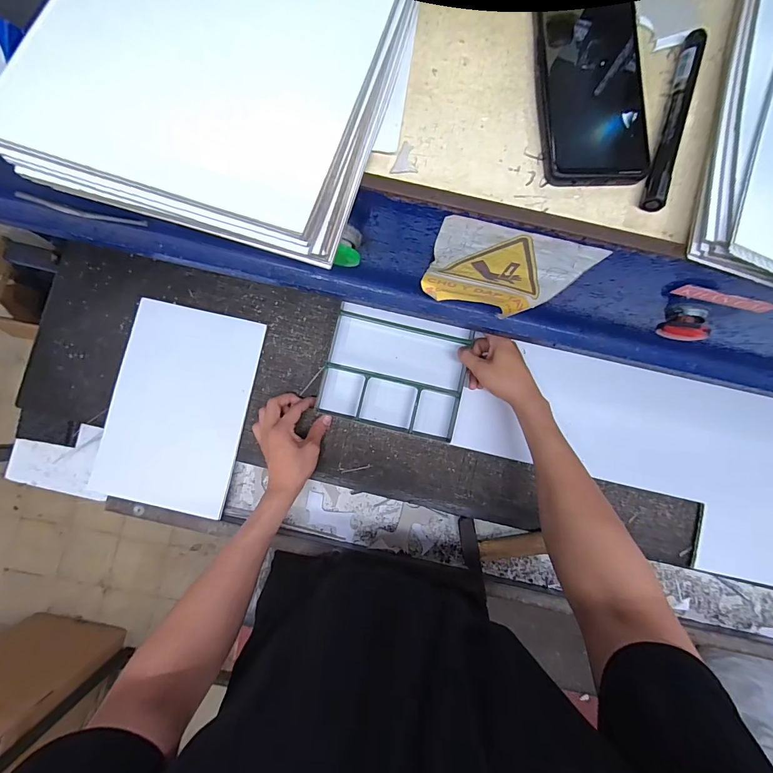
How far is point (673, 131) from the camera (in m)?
0.280
